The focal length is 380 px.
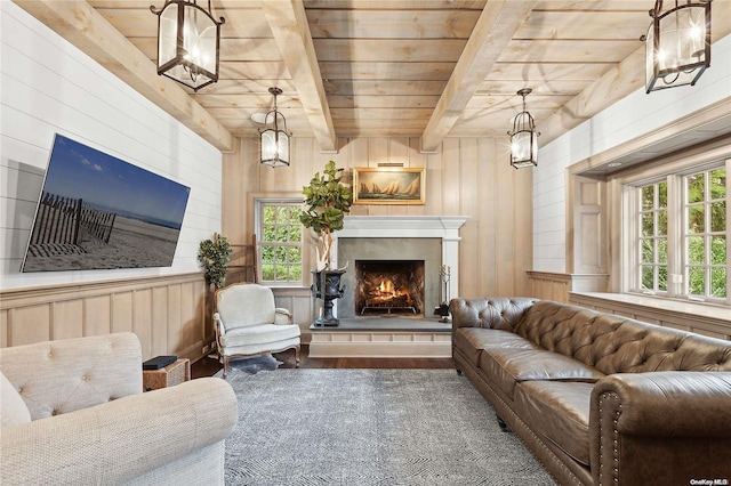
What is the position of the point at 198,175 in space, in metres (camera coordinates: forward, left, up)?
(4.38, 1.93, 0.78)

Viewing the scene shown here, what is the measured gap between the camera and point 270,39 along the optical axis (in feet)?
9.19

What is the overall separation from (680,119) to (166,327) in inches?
184

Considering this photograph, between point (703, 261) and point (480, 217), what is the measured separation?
242 cm

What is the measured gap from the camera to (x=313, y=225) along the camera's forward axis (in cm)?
466

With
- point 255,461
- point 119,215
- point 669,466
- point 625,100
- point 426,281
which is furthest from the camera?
point 426,281

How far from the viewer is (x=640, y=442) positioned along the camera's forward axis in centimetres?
136

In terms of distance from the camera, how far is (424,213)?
517 cm

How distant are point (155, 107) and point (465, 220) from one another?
3719 mm

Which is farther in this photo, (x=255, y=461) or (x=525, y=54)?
(x=525, y=54)

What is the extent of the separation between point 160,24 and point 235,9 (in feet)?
2.77

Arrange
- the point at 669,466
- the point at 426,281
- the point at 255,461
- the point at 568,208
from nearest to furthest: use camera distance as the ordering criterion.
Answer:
the point at 669,466
the point at 255,461
the point at 568,208
the point at 426,281

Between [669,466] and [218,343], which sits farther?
[218,343]

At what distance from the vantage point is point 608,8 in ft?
8.00

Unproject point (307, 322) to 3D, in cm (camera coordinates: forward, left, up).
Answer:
(511, 78, -107)

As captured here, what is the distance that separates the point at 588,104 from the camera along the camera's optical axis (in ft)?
12.0

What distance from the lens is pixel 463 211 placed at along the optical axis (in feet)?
17.0

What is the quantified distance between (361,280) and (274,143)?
2.36 m

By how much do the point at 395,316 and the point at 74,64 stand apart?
4.21m

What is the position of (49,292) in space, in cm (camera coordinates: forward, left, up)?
(234, 195, -31)

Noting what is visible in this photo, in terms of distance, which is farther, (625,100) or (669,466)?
(625,100)

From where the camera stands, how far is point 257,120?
4367 mm

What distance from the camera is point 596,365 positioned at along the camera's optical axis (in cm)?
245
